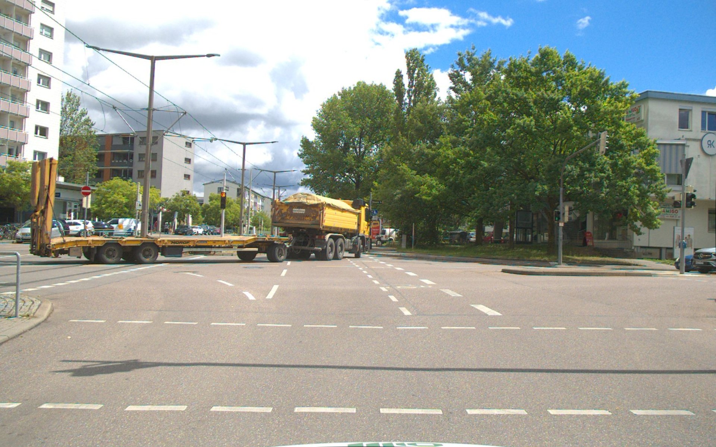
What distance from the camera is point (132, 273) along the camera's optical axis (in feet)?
58.5

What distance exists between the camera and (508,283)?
54.9ft

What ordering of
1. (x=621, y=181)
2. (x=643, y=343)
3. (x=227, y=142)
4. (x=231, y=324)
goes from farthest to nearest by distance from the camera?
(x=227, y=142) > (x=621, y=181) > (x=231, y=324) > (x=643, y=343)

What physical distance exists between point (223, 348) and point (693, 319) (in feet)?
25.6

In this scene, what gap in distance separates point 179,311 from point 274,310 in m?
1.59

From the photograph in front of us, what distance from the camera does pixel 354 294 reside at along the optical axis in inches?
536

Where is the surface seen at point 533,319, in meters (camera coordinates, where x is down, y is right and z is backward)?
(1.56, 2.77, -9.86)

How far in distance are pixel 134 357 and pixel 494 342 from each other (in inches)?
175

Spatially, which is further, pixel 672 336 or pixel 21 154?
pixel 21 154

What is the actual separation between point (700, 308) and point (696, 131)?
112 feet

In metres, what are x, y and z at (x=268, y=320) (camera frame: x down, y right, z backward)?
(1.51, -1.50, -9.50)

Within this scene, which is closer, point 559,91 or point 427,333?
point 427,333

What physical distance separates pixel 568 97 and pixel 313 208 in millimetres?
19154

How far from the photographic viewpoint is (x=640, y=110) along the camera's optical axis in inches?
1603

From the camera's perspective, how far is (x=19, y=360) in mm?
6614

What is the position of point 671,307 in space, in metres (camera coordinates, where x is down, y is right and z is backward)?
(1.61, 5.95, -11.66)

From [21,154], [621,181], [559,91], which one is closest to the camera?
[621,181]

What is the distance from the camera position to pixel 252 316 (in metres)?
9.89

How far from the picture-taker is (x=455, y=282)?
55.3 feet

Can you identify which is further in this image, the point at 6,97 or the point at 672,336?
the point at 6,97

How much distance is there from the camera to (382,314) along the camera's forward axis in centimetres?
1025

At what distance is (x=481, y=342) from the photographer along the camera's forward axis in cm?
790

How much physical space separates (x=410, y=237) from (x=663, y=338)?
39745 mm
